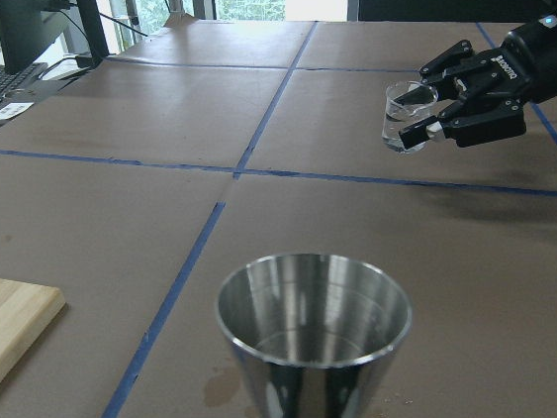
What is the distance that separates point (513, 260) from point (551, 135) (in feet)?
0.96

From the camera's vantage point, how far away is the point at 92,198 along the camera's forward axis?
0.53 meters

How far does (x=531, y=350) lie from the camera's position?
1.112 ft

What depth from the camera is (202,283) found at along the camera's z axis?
405 mm

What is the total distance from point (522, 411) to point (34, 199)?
1.686 ft

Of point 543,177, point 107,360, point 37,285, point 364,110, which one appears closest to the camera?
point 107,360

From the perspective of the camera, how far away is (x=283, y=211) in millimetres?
494

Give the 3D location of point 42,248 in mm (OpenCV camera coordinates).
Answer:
(-234, 39, 453)

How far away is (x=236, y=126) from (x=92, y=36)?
0.55 meters

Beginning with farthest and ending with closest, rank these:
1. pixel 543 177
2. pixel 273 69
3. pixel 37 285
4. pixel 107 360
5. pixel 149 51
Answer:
pixel 149 51 → pixel 273 69 → pixel 543 177 → pixel 37 285 → pixel 107 360

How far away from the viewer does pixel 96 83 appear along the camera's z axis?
85.3 centimetres

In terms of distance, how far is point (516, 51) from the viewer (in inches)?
16.61

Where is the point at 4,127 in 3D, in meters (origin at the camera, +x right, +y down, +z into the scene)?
(-0.422, -0.126, 0.698)

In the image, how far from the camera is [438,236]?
452 mm

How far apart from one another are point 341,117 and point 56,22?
71.1 centimetres

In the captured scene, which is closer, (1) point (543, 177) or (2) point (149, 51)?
(1) point (543, 177)

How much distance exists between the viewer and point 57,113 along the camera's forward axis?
739 mm

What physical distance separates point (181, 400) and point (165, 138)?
421 mm

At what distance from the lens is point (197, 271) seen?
1.373 feet

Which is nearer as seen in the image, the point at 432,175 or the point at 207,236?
the point at 207,236

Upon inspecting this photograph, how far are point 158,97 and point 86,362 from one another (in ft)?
1.78

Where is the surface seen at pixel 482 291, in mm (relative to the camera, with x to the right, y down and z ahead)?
(170, 69, 389)

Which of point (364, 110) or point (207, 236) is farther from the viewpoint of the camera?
point (364, 110)
